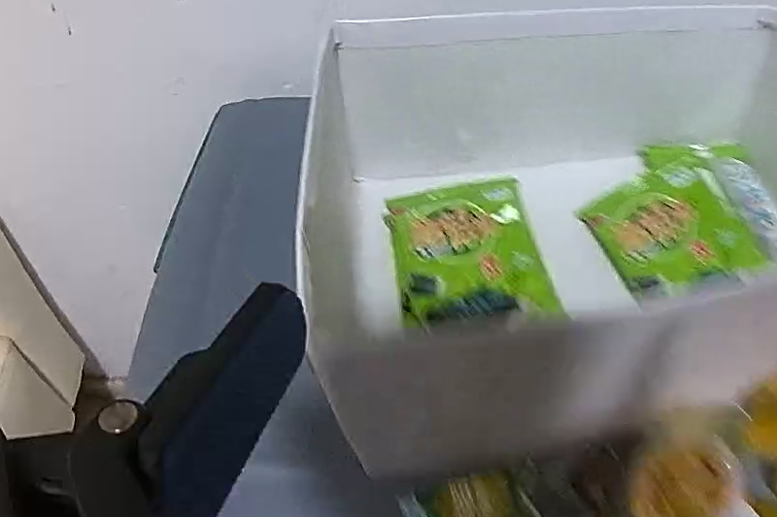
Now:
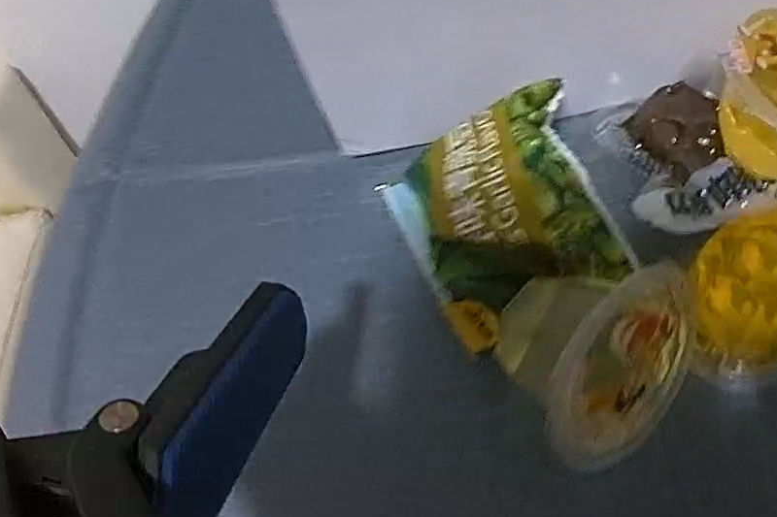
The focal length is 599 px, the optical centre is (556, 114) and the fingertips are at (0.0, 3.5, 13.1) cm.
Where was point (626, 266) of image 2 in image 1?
out of view
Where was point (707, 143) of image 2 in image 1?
[619, 503]
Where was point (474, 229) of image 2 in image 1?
out of view
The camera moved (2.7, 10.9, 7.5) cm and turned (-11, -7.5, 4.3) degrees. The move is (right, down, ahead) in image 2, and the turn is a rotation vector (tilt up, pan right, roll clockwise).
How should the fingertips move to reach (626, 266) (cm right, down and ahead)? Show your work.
Same point in image 1: out of view, so can't triangulate
Depth ≈ 13.9 cm
Right of the camera = (x - centre x) * depth / focal length = (626 - 556) * 13.9 / 599 = 1.6 cm
Down from the camera = (y - centre y) * depth / focal length = (266 - 114) * 13.9 / 599 = 3.5 cm
Offset = (right, down, depth) - fingertips = (1.6, 3.5, 13.9) - (0.0, 3.5, 13.1) = (1.6, 0.0, 0.8) cm
Between the fingers? maybe
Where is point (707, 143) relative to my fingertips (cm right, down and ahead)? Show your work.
Same point in image 1: (619, 503)
Lens distortion: too large to triangulate
Depth ≈ 15.0 cm
Right of the camera = (x - centre x) * depth / focal length = (707 - 556) * 15.0 / 599 = 3.8 cm
Down from the camera = (y - centre y) * depth / focal length = (143 - 114) * 15.0 / 599 = 0.7 cm
Offset = (right, down, depth) - fingertips = (3.8, 0.7, 15.0) - (0.0, 3.5, 13.1) = (3.8, -2.8, 1.9) cm
Between the fingers? no
